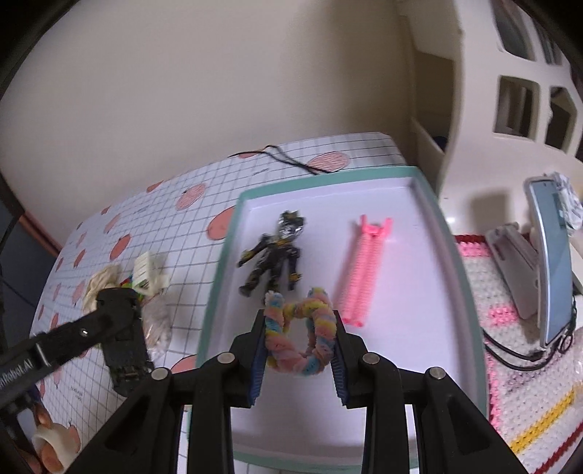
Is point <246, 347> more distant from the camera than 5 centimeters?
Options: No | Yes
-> Yes
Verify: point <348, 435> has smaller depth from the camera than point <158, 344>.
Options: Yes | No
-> Yes
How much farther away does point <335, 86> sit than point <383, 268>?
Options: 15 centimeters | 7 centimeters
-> 15 centimeters
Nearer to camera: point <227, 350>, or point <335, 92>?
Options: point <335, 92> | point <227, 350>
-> point <227, 350>
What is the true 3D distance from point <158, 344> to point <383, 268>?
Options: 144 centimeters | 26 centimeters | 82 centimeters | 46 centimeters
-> 26 centimeters
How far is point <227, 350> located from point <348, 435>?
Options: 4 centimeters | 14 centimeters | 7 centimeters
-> 14 centimeters
